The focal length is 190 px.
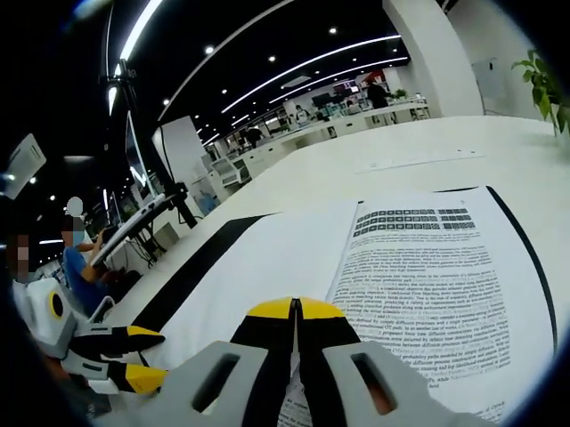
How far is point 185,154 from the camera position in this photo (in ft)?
12.81

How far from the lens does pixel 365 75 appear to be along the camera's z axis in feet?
15.49

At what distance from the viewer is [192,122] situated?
408.1 centimetres

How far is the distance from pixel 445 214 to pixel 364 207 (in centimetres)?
10.0

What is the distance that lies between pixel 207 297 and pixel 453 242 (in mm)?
260

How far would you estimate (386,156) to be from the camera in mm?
380

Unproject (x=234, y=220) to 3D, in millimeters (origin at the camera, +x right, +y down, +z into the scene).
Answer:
(-127, 3, 401)

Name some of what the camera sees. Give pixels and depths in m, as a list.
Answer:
- printed page (427, 267): 0.111 m

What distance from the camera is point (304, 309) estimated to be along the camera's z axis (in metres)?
0.09

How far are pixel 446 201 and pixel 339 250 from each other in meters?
0.14

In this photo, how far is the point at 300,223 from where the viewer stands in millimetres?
256

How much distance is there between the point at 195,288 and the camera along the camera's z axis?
222 millimetres

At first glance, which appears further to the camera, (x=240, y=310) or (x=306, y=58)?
(x=306, y=58)

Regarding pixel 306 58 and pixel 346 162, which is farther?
pixel 306 58

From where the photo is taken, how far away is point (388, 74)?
4.31m

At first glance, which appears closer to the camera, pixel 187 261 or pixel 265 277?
pixel 265 277

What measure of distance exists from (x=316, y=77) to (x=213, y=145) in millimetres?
4080

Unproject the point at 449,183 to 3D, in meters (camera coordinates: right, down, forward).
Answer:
(0.219, -0.049, 0.192)
